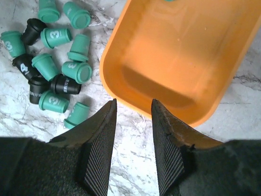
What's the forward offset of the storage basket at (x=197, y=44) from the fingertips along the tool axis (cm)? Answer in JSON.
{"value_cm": 15.2}

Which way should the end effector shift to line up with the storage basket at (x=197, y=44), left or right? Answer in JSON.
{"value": "right"}

